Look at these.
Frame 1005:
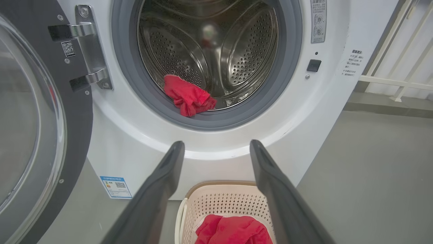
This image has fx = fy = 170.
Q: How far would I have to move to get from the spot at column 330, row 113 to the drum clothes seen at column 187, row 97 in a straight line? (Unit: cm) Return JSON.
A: {"value_cm": 32.0}
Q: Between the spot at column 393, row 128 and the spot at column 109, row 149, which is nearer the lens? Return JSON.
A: {"value": "spot at column 109, row 149"}
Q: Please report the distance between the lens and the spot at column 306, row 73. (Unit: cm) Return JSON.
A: {"value_cm": 32.4}
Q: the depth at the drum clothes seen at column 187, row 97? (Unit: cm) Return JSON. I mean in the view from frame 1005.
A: {"value_cm": 39.4}
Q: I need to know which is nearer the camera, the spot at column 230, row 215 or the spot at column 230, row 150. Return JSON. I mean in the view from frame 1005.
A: {"value": "spot at column 230, row 150"}
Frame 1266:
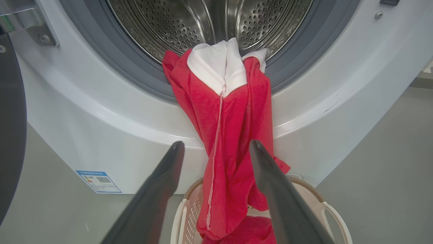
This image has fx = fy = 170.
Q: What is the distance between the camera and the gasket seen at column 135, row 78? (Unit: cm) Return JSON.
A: {"value_cm": 25.8}
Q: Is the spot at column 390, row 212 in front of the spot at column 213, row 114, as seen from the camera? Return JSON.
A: {"value": false}
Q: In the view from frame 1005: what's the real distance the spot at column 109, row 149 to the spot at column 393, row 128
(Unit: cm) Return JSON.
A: {"value_cm": 177.0}
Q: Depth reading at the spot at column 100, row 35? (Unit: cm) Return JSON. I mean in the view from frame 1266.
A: {"value_cm": 21.7}
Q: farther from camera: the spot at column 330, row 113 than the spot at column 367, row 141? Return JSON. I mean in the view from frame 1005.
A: {"value": false}
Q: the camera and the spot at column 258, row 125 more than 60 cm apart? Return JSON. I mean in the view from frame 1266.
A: {"value": false}
